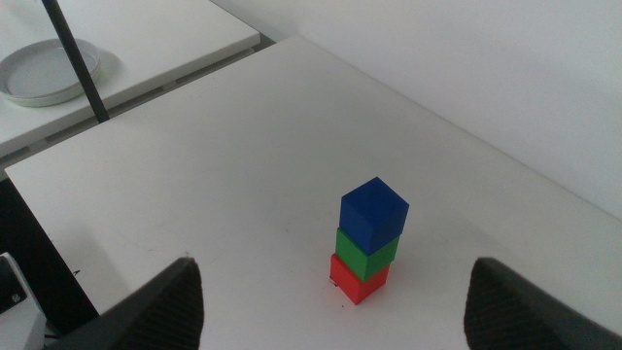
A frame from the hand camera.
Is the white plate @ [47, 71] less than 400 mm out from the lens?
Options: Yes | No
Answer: No
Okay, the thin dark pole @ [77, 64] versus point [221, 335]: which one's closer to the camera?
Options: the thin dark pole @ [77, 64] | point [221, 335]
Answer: point [221, 335]
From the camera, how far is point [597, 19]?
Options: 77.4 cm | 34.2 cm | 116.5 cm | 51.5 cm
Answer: 51.5 cm
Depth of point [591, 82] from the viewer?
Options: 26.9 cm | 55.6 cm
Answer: 55.6 cm
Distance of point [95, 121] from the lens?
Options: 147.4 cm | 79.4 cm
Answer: 79.4 cm
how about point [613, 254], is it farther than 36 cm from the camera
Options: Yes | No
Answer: Yes
